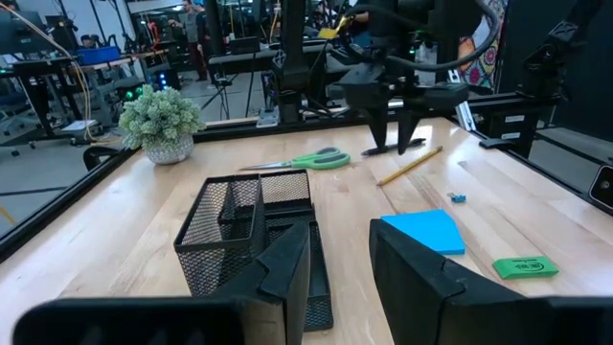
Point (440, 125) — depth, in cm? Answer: 68.5 centimeters
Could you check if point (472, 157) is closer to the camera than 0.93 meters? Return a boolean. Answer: true
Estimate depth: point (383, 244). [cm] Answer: 8.9 centimeters
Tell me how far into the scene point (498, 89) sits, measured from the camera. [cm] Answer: 334.9 centimeters
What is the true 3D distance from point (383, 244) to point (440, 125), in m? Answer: 0.667 meters
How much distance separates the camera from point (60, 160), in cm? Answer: 328.9 centimeters
